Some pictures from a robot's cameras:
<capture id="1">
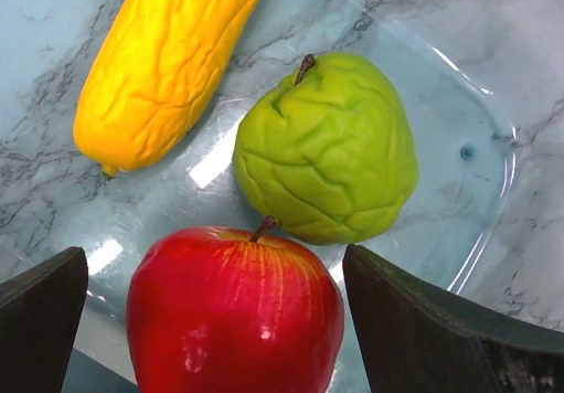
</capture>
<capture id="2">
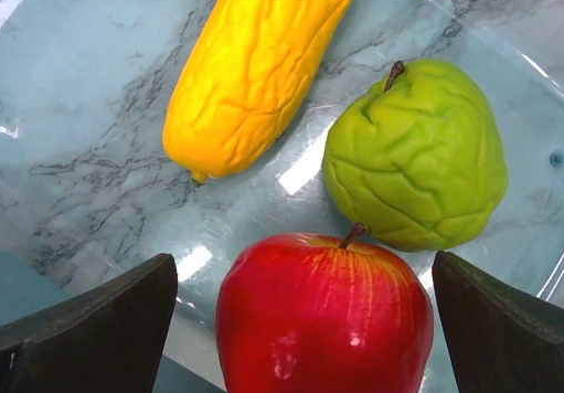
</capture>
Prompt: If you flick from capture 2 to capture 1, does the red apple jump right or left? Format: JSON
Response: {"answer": "left"}

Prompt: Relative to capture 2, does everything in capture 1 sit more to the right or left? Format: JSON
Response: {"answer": "left"}

